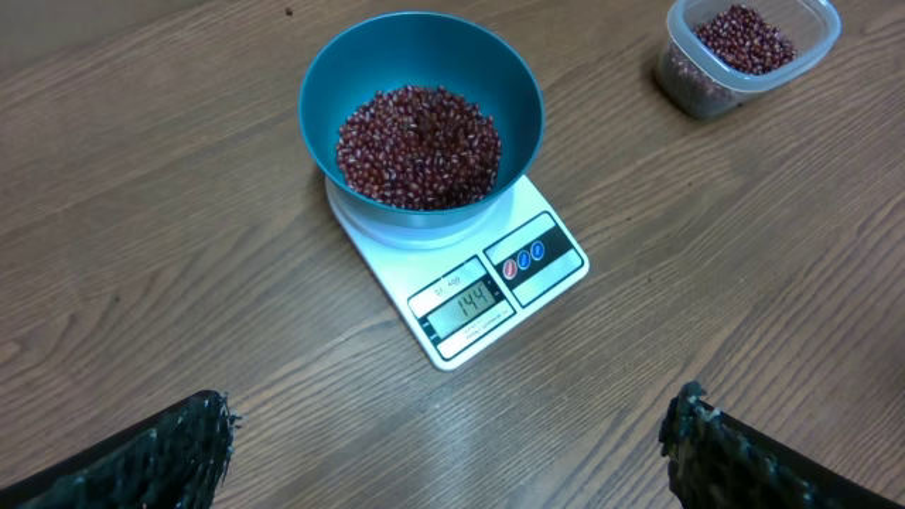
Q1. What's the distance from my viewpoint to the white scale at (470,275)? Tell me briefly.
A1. Along the camera's viewing axis, the white scale at (470,275) is 35.5 centimeters out.

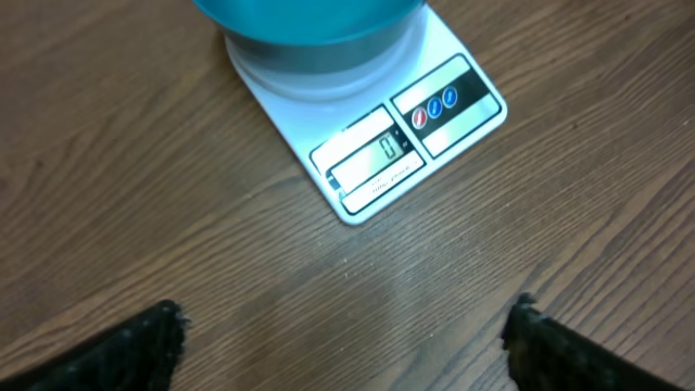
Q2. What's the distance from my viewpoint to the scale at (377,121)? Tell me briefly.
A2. Along the camera's viewing axis, the scale at (377,121) is 25.8 centimeters out.

